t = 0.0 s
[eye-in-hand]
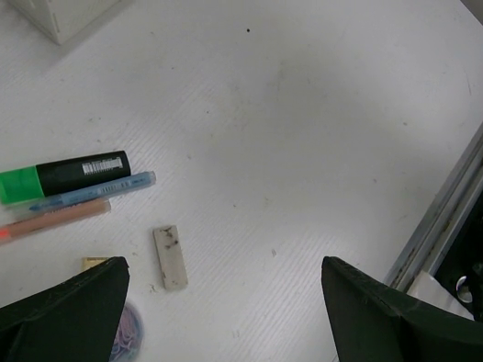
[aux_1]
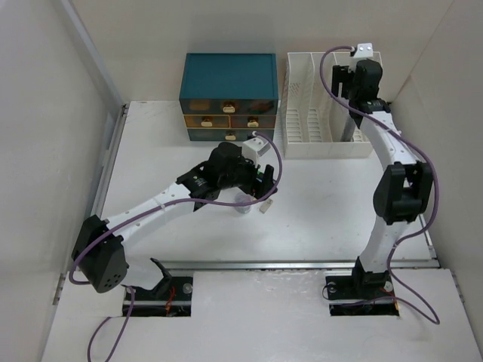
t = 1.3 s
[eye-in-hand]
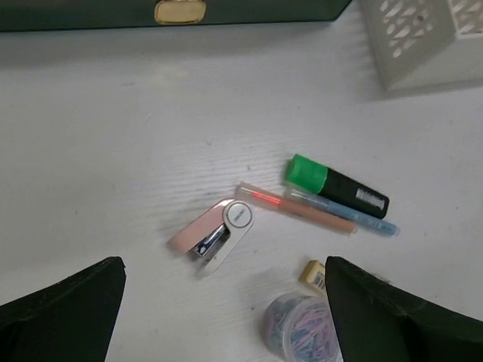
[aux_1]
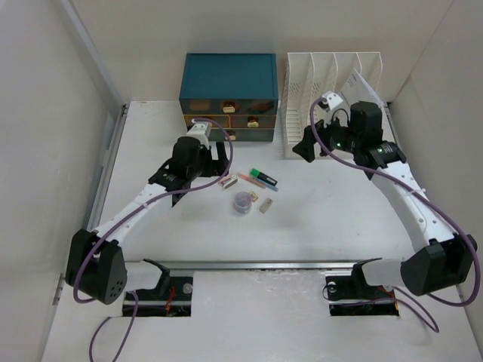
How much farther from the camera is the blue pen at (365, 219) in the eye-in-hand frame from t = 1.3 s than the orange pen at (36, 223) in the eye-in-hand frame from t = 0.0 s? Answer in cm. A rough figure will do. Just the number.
5
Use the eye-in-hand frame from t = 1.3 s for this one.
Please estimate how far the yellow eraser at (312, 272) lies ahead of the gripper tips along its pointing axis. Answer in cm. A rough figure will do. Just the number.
8
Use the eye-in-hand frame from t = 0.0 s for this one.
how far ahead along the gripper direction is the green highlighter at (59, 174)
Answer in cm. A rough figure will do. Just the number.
14
